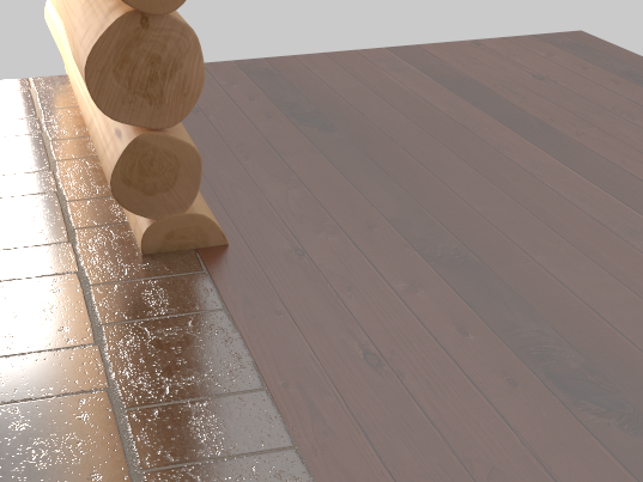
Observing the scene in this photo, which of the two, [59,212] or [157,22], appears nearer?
[157,22]

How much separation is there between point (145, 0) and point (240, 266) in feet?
3.17

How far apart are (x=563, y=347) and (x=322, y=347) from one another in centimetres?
73

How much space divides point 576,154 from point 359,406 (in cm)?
234

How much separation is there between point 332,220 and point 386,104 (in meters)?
1.57

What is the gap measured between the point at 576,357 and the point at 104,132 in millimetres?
1910

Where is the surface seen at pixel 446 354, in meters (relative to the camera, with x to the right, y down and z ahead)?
(0.37, 0.34, 3.24)

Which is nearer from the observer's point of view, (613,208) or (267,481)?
(267,481)

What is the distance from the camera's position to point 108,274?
12.2 feet

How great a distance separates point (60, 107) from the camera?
18.2 ft

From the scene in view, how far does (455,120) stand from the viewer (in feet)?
17.6

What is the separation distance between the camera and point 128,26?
3528mm

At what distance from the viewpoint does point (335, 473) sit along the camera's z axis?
267 centimetres

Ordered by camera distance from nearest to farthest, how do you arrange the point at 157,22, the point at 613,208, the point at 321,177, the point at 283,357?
the point at 283,357 → the point at 157,22 → the point at 613,208 → the point at 321,177

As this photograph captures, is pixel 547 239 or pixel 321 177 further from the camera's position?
pixel 321 177

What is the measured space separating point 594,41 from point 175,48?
153 inches

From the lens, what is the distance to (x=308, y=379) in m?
3.08

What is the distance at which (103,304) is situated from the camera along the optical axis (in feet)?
11.5

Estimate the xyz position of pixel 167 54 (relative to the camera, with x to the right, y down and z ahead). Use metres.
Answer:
(-0.52, -0.63, 3.61)

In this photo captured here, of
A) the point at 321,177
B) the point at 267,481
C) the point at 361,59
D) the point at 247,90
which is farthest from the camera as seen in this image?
the point at 361,59

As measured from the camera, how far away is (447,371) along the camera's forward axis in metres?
3.15

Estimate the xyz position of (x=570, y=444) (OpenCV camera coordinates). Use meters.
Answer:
(0.65, 0.53, 2.82)

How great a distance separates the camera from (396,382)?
3.08 metres
